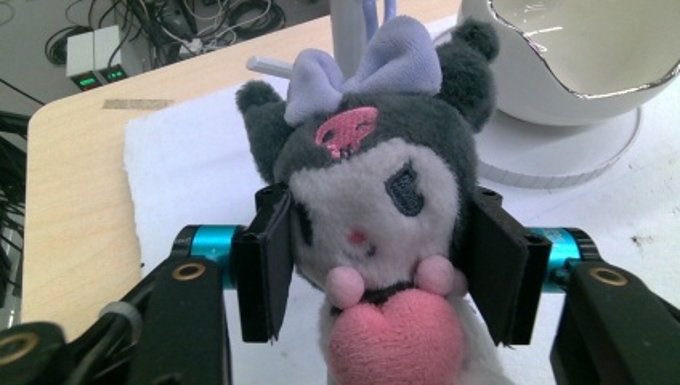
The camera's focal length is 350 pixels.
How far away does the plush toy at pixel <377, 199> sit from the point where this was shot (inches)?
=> around 3.2 in
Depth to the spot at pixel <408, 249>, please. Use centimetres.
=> around 8.3 cm
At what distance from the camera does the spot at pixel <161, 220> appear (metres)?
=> around 0.244 m
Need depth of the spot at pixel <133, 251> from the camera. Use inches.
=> around 9.9 in
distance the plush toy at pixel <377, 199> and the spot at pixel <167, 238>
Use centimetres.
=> around 20.3 cm
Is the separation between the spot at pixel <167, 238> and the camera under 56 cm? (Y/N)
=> Y
